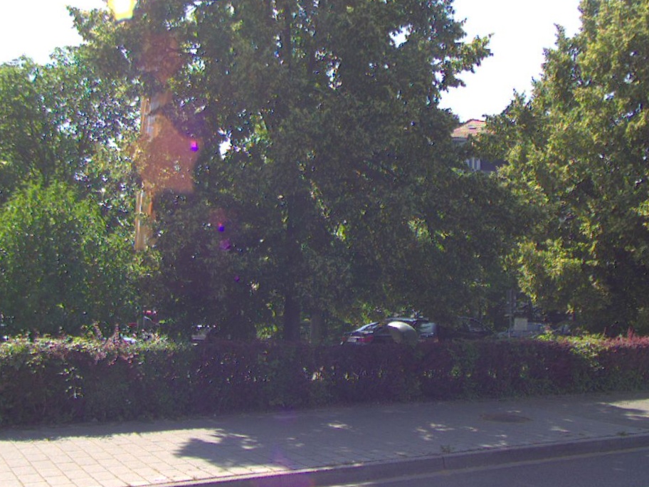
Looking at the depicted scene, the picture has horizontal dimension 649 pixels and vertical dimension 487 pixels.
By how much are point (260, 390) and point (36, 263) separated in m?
3.54

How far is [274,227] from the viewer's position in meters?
11.1

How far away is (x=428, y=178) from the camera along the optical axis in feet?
46.1

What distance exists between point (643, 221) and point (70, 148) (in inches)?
547

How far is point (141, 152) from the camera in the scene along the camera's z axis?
35.7 ft

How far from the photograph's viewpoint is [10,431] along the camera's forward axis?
7475 mm

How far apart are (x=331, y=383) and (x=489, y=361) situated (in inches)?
124

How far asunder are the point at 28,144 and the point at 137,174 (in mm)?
7192

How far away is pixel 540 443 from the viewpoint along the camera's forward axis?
327 inches

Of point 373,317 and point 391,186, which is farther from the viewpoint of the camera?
point 373,317

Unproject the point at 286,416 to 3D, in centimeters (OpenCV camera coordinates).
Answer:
(-52, 221, 920)

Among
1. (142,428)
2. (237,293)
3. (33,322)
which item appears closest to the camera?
(142,428)

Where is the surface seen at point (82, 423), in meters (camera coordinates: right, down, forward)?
(-2.92, 2.08, 8.06)

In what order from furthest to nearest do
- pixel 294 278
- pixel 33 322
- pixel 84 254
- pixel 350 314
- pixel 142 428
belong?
pixel 350 314, pixel 294 278, pixel 84 254, pixel 33 322, pixel 142 428

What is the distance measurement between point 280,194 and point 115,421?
16.5 ft

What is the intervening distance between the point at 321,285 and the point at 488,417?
3039 millimetres

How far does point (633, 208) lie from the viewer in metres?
17.3

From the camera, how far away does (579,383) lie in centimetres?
1368

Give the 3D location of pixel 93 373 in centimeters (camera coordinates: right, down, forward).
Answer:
(-285, 153, 831)

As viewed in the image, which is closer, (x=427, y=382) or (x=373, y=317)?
(x=427, y=382)

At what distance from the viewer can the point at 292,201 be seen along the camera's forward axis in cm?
1193

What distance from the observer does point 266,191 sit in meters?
11.1

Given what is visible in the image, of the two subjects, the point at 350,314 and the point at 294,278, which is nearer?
the point at 294,278
